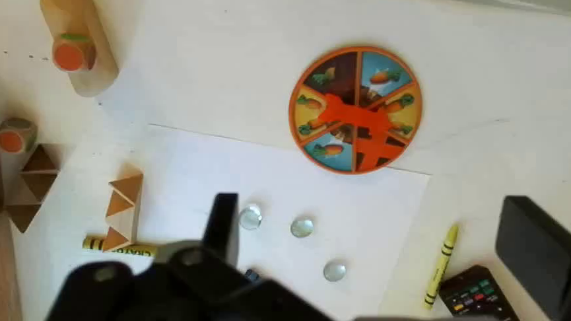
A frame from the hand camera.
[request] How far does the camera sit from the spot at pixel <181, 308>?
[A] 6.5 centimetres [B] 32.5 centimetres [C] 19.0 centimetres [D] 11.1 centimetres
[reply] [D]
[request] depth from camera for the spot at pixel <418, 133>
[A] 8.6 centimetres [B] 35.9 centimetres [C] 17.6 centimetres
[reply] [B]
[request] Could you tell me how far apart the spot at pixel <181, 308> and the white paper sheet at <371, 204> really are?
[A] 28.7 centimetres [B] 17.3 centimetres
[reply] [A]
[request] Between the spot at pixel <418, 133> and the spot at pixel <129, 25>, how far is it?
[A] 14.0 centimetres [B] 21.6 centimetres
[reply] [B]
